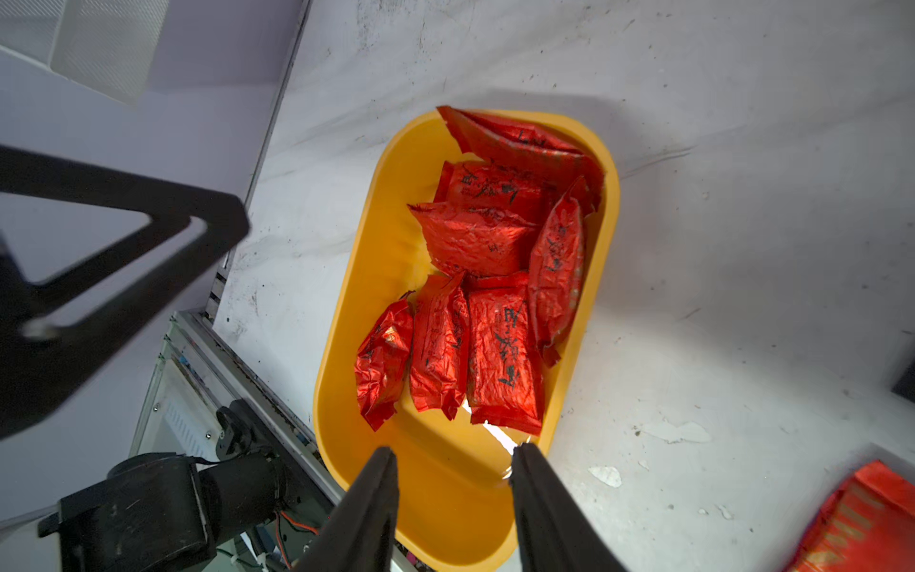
**Given the gripper's current pointing direction, how far ahead of the fingertips is the shallow yellow plastic storage box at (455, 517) in metres? Reply in plain English.**
0.058 meters forward.

**Could you estimate how far the crinkled red sachet at (443, 318) is from the fingertips of the gripper in metres? Reply in plain English.**
About 0.127 meters straight-line.

**Determine, in the wrist camera frame, whether the TCP must shift up or down to point straight at the shallow yellow plastic storage box. Reply in plain English.**
Shift down.

